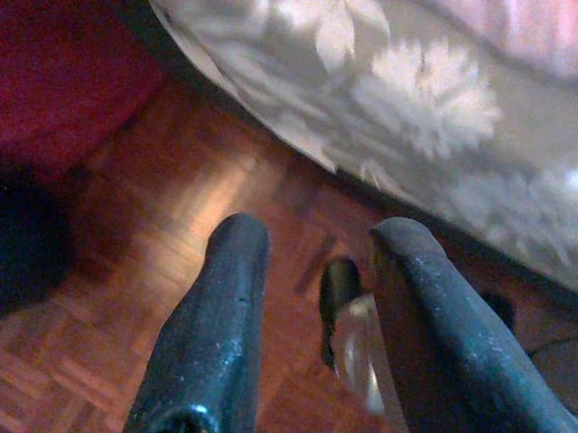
Distance of the surface at column 311, row 208 from the lens? Round it.
=> 0.67 m
i need the depth for the surface at column 102, row 381
Round it.
=> 0.69 m
Estimate how far from the lens the wooden floor at pixel column 136, row 262 is. Round it.
=> 0.69 m
how far the surface at column 102, row 381 from the surface at column 405, row 167
Round it.
=> 0.68 m
Can you measure the surface at column 283, row 335 to the wooden floor at pixel column 136, row 262? Round it.
=> 0.31 m
which of the surface at column 227, row 91 and the surface at column 535, row 174 does the camera see from farther away
=> The surface at column 227, row 91
Report the depth value at the surface at column 405, row 167. Round it.
=> 0.36 m
The surface at column 227, row 91 from the surface at column 311, row 208, distance? Round it.
=> 0.29 m
